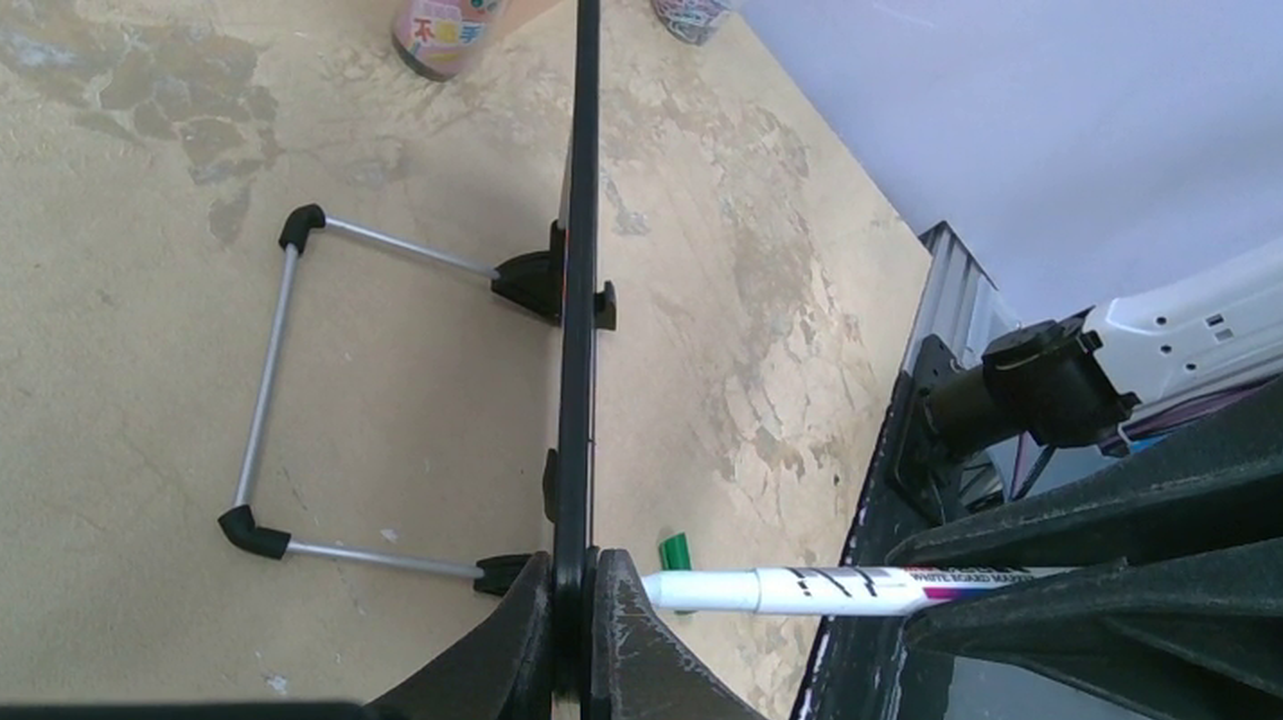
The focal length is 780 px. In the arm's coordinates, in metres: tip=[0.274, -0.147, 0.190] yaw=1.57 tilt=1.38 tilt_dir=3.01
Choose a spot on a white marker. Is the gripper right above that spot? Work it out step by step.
White marker: at (883, 591)
Where the gripper would land: (313, 707)
Error right in the picture ~ 0.060 m
Error up in the picture ~ 0.001 m
Picture right, in the arm's axes = (cos(yaw), sin(yaw)) = (cos(1.57), sin(1.57)) = (0.001, 1.000)
Picture up, in the arm's axes = (-sin(yaw), cos(yaw)) = (-1.000, 0.001)
Move = error right * picture right + error up * picture up = 0.060 * (0.001, 1.000) + 0.001 * (-1.000, 0.001) = (-0.001, 0.060) m
Target = tip + move = (0.274, -0.147) + (-0.001, 0.060) = (0.273, -0.087) m
Length of the move = sqrt((-0.001)**2 + 0.060**2) = 0.060 m
Lined up (within 0.02 m)? 0.060 >= 0.02, so no
